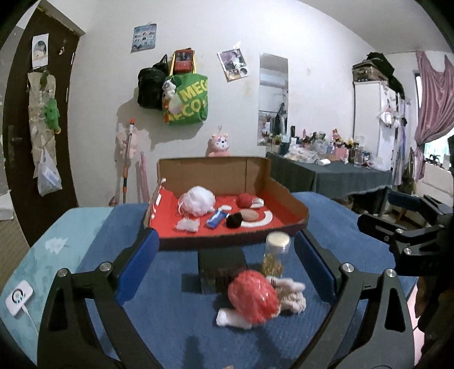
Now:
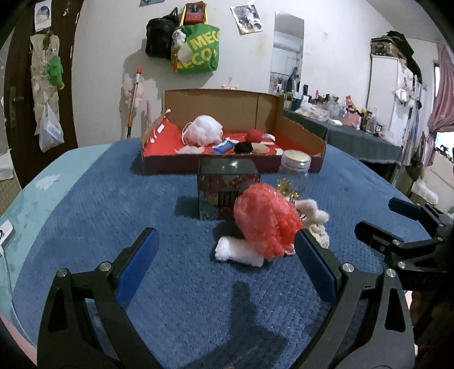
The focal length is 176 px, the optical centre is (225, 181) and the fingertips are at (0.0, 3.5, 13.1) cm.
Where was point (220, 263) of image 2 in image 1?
[220, 328]
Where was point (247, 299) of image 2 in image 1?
[241, 351]
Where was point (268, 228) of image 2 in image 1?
[252, 308]
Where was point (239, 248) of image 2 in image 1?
[234, 317]
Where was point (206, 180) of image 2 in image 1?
[205, 271]
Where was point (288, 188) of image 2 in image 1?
[272, 263]
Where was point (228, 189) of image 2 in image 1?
[222, 275]
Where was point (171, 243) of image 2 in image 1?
[181, 314]
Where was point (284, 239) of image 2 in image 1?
[265, 313]
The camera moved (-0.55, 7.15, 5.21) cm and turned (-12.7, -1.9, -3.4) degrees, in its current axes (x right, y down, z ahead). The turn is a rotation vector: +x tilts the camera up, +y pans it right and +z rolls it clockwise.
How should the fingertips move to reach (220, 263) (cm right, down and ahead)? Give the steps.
Match in image 1: (220, 328)
Lens distortion: too large to triangulate
Depth by eye: about 15.7 cm
Right of the camera: about -0.5 cm
Down from the camera: about 8.0 cm
From the fingertips = (right, down, depth) - fingertips = (-0.5, 8.0, 15.7) - (0.0, 3.5, 13.1) = (-0.5, 4.5, 2.6) cm
Would the fingertips close on that exact spot? no
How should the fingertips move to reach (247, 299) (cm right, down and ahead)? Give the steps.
Match in image 1: (241, 351)
Lens distortion: too large to triangulate
Depth by eye: about 12.5 cm
Right of the camera: about 1.9 cm
Down from the camera: about 10.2 cm
From the fingertips = (right, down, depth) - fingertips = (1.9, 10.2, 12.5) - (0.0, 3.5, 13.1) = (1.9, 6.7, -0.6) cm
Would the fingertips close on that exact spot? no
